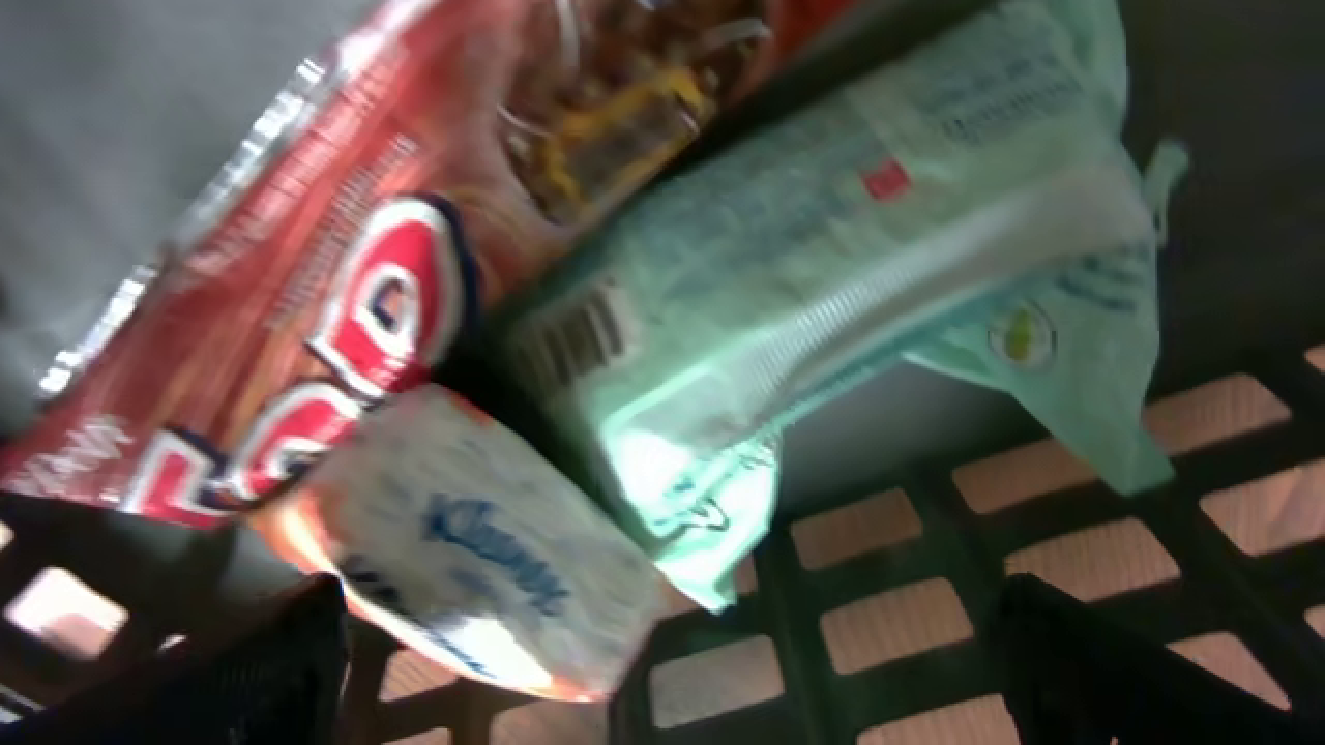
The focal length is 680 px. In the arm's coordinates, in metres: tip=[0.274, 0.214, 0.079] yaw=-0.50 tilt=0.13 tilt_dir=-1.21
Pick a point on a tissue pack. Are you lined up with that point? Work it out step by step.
Tissue pack: pixel (466, 549)
Going straight down, the gripper lands at: (650, 512)
Gap right in the image ≈ -0.028 m
Gap up in the image ≈ 0.004 m
Image right, in the arm's axes = (cos(yaw), sin(yaw)) = (cos(-0.50), sin(-0.50)) = (0.878, -0.479)
Image up, in the arm's axes = (-sin(yaw), cos(yaw)) = (0.479, 0.878)
Move = gap right * image right + gap up * image up = -0.028 * (0.878, -0.479) + 0.004 * (0.479, 0.878) = (-0.023, 0.017) m
Goal = tip + move = (0.274, 0.214) + (-0.023, 0.017) = (0.251, 0.231) m
Distance to move = sqrt((-0.023)^2 + 0.017^2) = 0.029 m
Lined up (within 0.02 m)? 0.029 >= 0.02, so no
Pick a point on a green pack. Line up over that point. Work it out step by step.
Green pack: pixel (870, 270)
Going straight down, the gripper lands at: (650, 512)
Gap right in the image ≈ 0.030 m
Gap up in the image ≈ 0.043 m
Image right, in the arm's axes = (cos(yaw), sin(yaw)) = (cos(-0.50), sin(-0.50)) = (0.878, -0.479)
Image up, in the arm's axes = (-sin(yaw), cos(yaw)) = (0.479, 0.878)
Move = gap right * image right + gap up * image up = 0.030 * (0.878, -0.479) + 0.043 * (0.479, 0.878) = (0.047, 0.023) m
Goal = tip + move = (0.274, 0.214) + (0.047, 0.023) = (0.321, 0.237) m
Distance to move = sqrt(0.047^2 + 0.023^2) = 0.052 m
Lined up already (within 0.02 m)? 0.052 >= 0.02, so no
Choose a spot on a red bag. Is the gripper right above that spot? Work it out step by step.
Red bag: pixel (311, 311)
Going straight down, the gripper lands at: (650, 512)
Gap right in the image ≈ -0.052 m
Gap up in the image ≈ 0.032 m
Image right, in the arm's axes = (cos(yaw), sin(yaw)) = (cos(-0.50), sin(-0.50)) = (0.878, -0.479)
Image up, in the arm's axes = (-sin(yaw), cos(yaw)) = (0.479, 0.878)
Move = gap right * image right + gap up * image up = -0.052 * (0.878, -0.479) + 0.032 * (0.479, 0.878) = (-0.030, 0.053) m
Goal = tip + move = (0.274, 0.214) + (-0.030, 0.053) = (0.244, 0.267) m
Distance to move = sqrt((-0.030)^2 + 0.053^2) = 0.061 m
Lined up (within 0.02 m)? 0.061 >= 0.02, so no
